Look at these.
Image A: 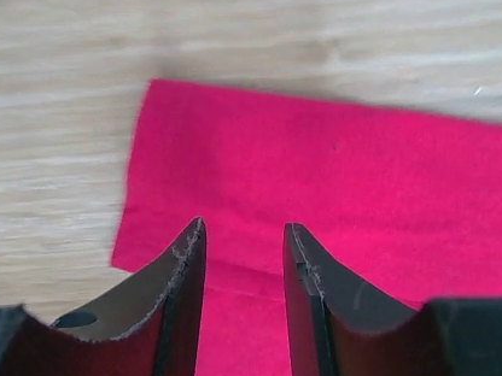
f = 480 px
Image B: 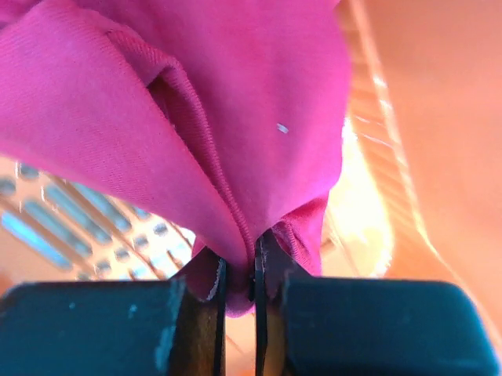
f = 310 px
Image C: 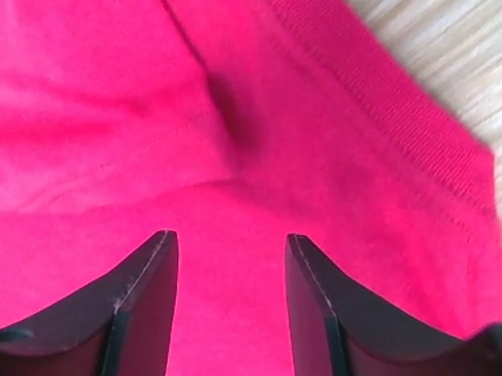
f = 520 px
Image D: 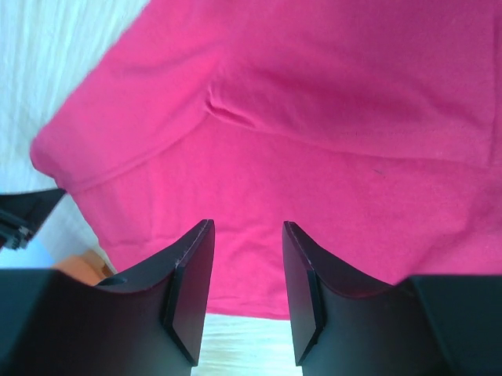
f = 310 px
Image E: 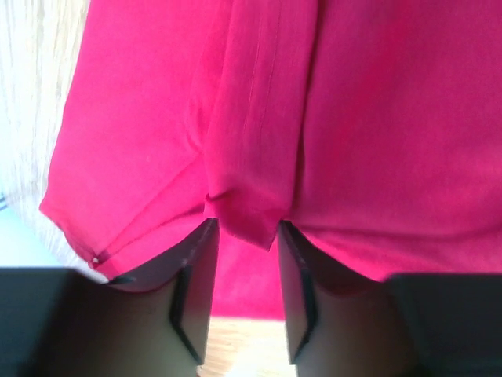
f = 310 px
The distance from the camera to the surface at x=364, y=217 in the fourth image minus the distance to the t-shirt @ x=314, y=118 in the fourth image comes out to 1.4 in.
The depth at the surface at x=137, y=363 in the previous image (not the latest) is 2.4 in.
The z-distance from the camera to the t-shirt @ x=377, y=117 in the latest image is 4.2 in.
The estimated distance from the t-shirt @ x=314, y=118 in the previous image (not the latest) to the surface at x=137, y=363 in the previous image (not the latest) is 6.4 in.
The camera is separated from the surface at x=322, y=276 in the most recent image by 3.1 in.
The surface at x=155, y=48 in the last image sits 5.9 in from the camera.
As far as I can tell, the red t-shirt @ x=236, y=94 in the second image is 5.1 in from the camera.
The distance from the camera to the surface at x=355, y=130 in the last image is 4.4 in.
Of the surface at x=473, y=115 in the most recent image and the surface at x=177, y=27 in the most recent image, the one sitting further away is the surface at x=177, y=27 in the most recent image.
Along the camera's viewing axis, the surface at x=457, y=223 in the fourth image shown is 7.3 in out.
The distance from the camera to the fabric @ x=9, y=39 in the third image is 7.5 in.
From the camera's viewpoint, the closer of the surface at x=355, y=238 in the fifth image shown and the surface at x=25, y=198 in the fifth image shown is the surface at x=355, y=238 in the fifth image shown.
